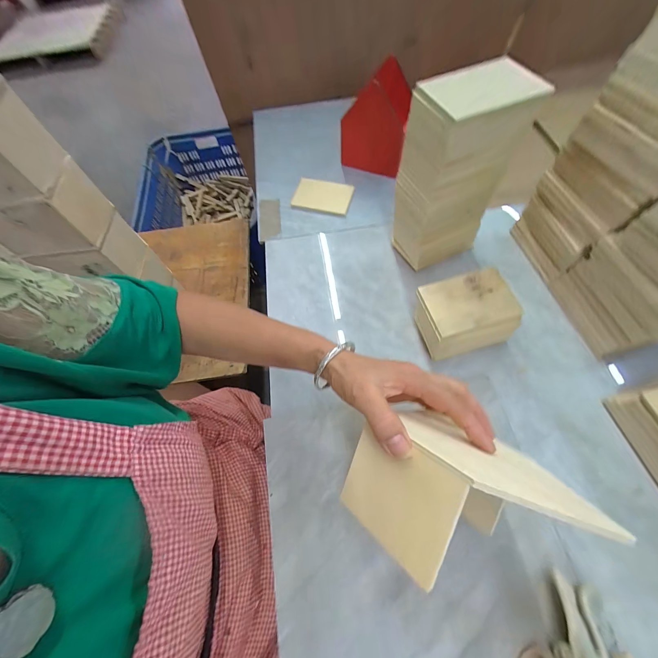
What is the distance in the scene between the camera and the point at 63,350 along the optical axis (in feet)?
0.640

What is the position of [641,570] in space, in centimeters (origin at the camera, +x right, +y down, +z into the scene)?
(31.5, 24.4, 28.9)

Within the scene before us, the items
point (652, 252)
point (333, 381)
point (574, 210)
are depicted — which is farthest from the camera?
point (574, 210)

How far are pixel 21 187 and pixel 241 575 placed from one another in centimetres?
48.9

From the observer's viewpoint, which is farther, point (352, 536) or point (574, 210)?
point (574, 210)

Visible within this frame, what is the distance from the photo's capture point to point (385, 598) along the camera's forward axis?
28.6cm

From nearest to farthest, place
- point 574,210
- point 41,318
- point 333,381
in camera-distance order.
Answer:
1. point 41,318
2. point 333,381
3. point 574,210

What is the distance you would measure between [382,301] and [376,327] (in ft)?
0.141

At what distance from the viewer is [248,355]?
0.983 ft

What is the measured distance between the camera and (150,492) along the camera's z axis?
0.205m

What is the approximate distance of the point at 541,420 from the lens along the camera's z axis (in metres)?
0.360

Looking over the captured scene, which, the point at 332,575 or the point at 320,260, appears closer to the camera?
the point at 332,575

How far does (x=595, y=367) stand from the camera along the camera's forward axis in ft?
1.251

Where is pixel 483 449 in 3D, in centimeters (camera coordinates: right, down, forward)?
(12.0, 9.3, 22.2)

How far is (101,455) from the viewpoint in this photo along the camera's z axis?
0.188 meters

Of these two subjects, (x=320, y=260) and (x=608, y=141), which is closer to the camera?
(x=608, y=141)

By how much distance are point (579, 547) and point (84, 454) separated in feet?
1.505

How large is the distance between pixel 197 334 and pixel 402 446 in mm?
228

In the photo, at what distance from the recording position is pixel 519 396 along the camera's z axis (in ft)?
1.216

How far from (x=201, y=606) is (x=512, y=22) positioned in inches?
47.29

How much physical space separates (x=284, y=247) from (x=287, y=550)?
43.2 centimetres

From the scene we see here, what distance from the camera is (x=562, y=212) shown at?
390 mm

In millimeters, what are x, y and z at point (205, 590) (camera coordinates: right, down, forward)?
(-99, 210, 230)
